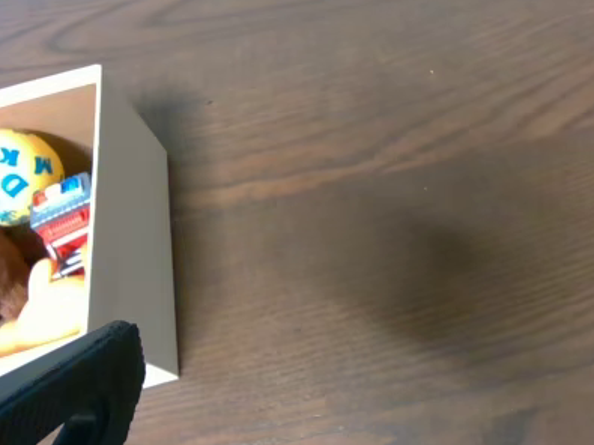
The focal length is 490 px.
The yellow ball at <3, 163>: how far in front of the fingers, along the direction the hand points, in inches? Roughly 8.1 inches.
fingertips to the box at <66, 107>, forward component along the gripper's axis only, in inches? The box at <66, 107> is 9.9 inches ahead.
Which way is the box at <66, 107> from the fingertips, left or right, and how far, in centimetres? 20.8 centimetres to the left to line up with the box at <66, 107>.
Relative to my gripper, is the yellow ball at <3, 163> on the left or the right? Easy: left.
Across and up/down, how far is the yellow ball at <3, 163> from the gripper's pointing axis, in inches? Aligning the claw with the yellow ball at <3, 163> in the gripper's own frame takes 8.9 inches to the left and 1.5 inches down.
